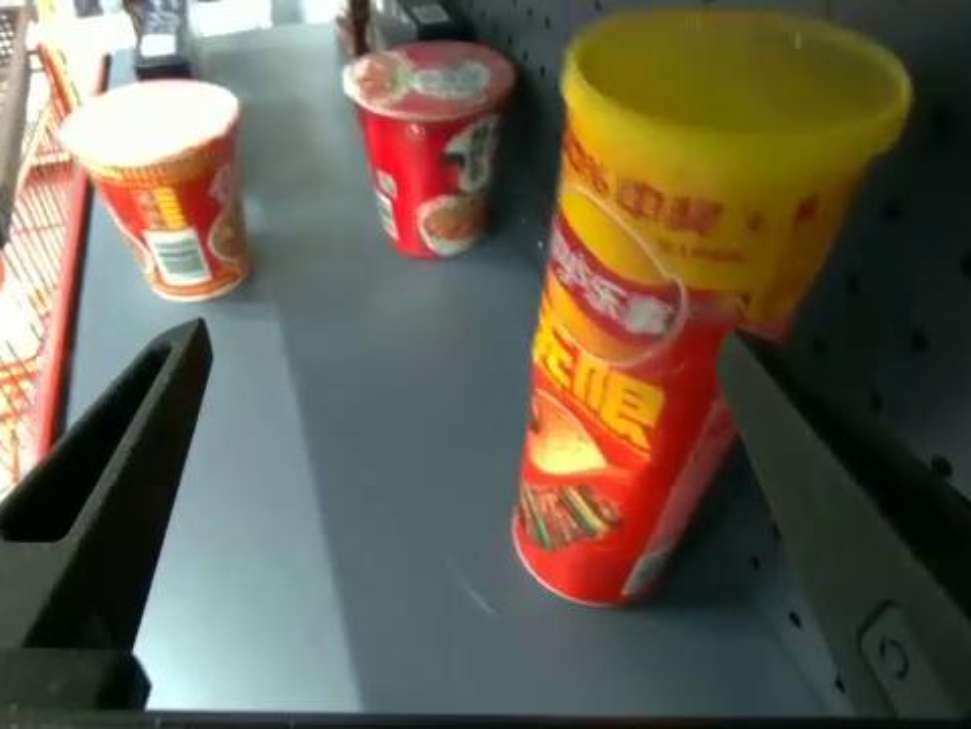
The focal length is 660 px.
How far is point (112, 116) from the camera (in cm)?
36.8
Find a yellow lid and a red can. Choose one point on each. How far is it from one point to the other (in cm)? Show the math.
Yellow lid: at (763, 92), depth ≈ 15.5 cm
Red can: at (427, 90), depth ≈ 37.8 cm
Gap across the image ≈ 12.0 cm
Depth gap = 37.8 - 15.5 = 22.3 cm
Distance = √(gap across the image² + depth gap²) = √(12.0² + 22.3²) = 25.3 cm
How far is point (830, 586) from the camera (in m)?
0.09
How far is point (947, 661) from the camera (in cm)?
6.9
